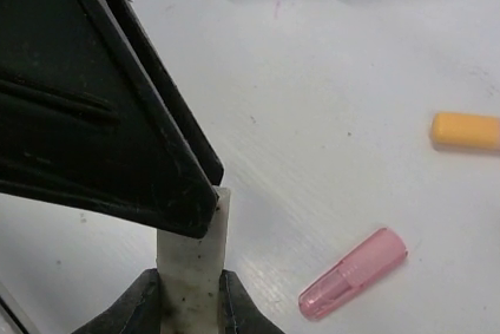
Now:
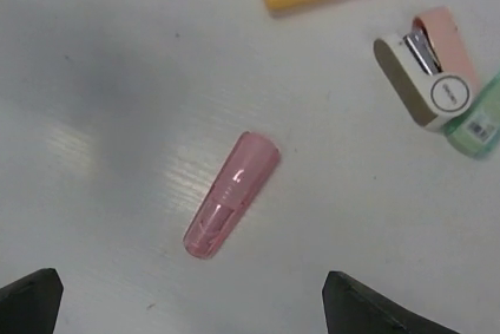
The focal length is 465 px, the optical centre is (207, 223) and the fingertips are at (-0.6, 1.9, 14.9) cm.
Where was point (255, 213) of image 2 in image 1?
[368, 298]
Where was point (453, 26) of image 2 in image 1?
out of view
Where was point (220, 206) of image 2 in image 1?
[342, 280]
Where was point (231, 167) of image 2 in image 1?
[362, 251]
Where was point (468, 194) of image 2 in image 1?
out of view
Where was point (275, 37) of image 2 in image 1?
[432, 163]
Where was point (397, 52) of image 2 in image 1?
out of view
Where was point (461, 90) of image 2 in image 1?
out of view
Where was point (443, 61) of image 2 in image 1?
out of view
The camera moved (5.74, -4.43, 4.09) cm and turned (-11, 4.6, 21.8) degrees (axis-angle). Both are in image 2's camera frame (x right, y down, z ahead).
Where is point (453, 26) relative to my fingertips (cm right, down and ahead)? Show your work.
In image 1: out of view, so can't triangulate
Depth ~ 26.2 cm
Right of the camera ~ 14.1 cm
Down from the camera ~ -11.2 cm
Offset = (right, down, depth) - fingertips = (14.1, -11.2, 26.2) - (-0.6, 1.9, 14.9) = (14.7, -13.1, 11.3) cm
Between the fingers? no
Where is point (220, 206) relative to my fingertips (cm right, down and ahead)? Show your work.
In image 1: (342, 280)
Lens distortion: small
Without the rotation = (342, 280) rotated by (11, -4.6, -21.8) degrees = (298, 146)
Parallax in x = 298 - 220 = 78 px
Pixels from centre = 298 - 207 = 91 px
Depth = (focal length * move right - pixels from centre * move ahead) / parallax = (465 * 5.74 - 91 * 4.09) / 78 = (2669.1 - 372.19) / 78 = 2296.91 / 78 = 29.4 cm
Right of the camera = (x - centre x) * depth / focal length = (220 - 207) * 29.4 / 465 = 0.8 cm
Down from the camera = (y - centre y) * depth / focal length = (206 - 223) * 29.4 / 465 = -1.1 cm
Offset = (right, down, depth) - fingertips = (0.8, -1.1, 29.4) - (-0.6, 1.9, 14.9) = (1.4, -3.0, 14.5) cm
Between the fingers? no
